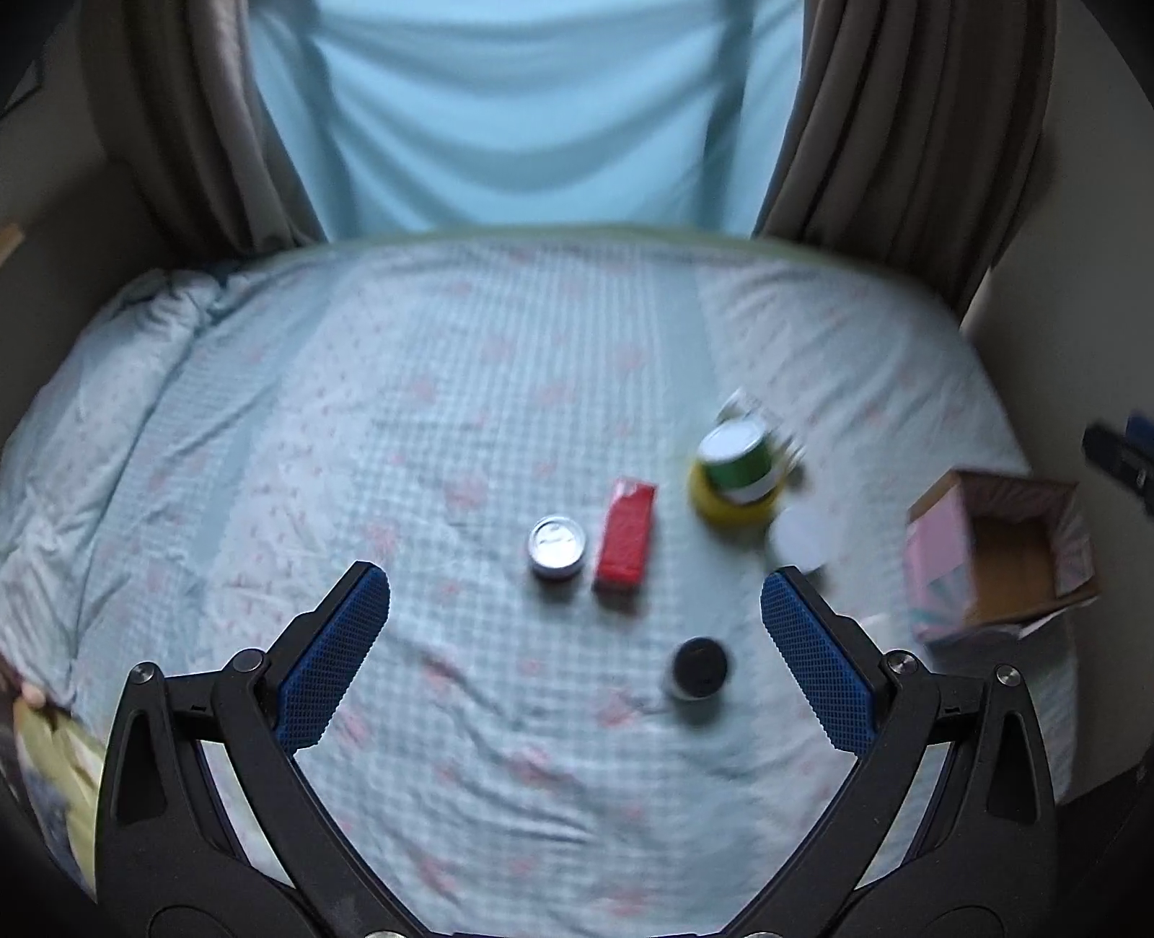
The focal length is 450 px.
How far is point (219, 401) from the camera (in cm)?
53.9
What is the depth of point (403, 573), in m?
0.41
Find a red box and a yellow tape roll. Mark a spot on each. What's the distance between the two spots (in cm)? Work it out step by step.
Red box: at (631, 509), depth ≈ 41.7 cm
Yellow tape roll: at (711, 506), depth ≈ 43.5 cm
Gap in the image plane ≈ 8.5 cm
Depth gap = 43.5 - 41.7 = 1.8 cm
Total distance = √(gap in the image plane² + depth gap²) = √(8.5² + 1.8²) = 8.7 cm
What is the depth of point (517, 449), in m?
0.50
